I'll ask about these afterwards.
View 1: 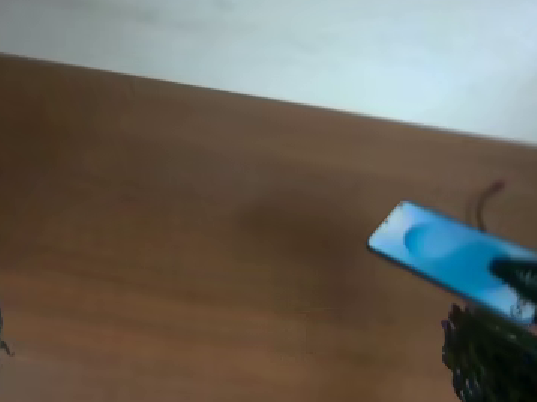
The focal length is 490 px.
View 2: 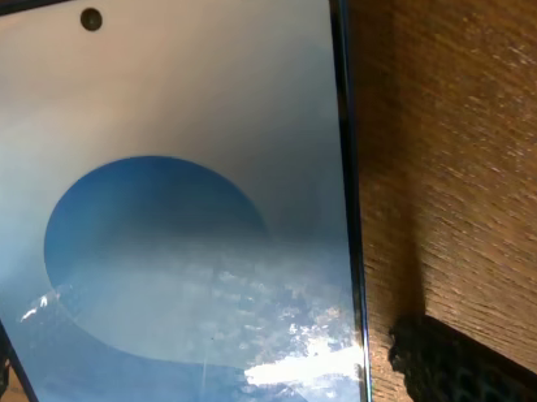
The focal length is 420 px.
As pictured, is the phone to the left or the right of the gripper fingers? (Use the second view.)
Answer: left
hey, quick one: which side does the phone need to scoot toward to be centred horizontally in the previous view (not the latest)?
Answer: left
